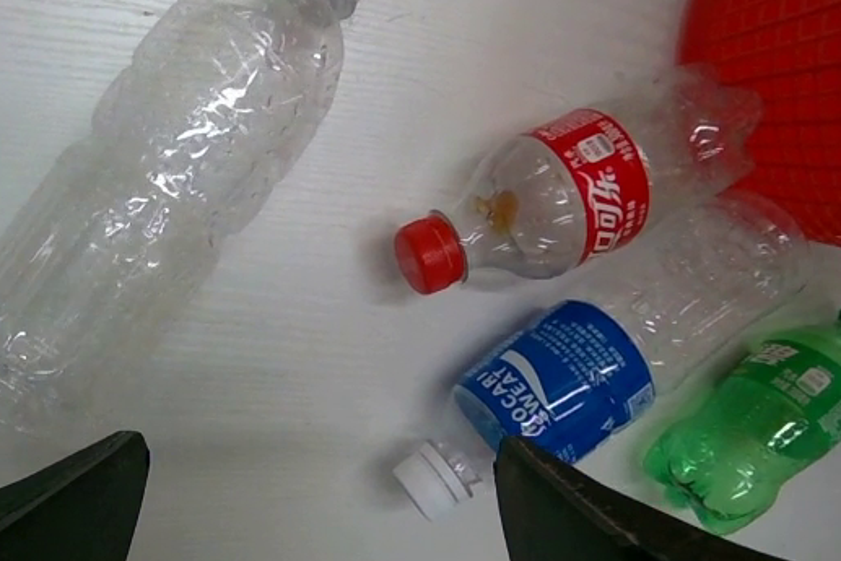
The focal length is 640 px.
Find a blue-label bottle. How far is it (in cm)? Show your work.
Location: (566, 389)
Edge pixels: (414, 500), (781, 212)
Apparent size = sqrt((781 - 414)**2 + (500 - 212)**2) = 467 px
Physical size ~ 20.8 cm
Depth = focal length * physical size / apparent size = 640 * 20.8 / 467 = 28.5 cm
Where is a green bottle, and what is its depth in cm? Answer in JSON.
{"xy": [758, 421], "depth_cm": 32.7}
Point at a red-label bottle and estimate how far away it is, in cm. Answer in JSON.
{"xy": [566, 202], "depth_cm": 24.3}
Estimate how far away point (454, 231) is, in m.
0.25
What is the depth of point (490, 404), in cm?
27.2
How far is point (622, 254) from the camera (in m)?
0.30
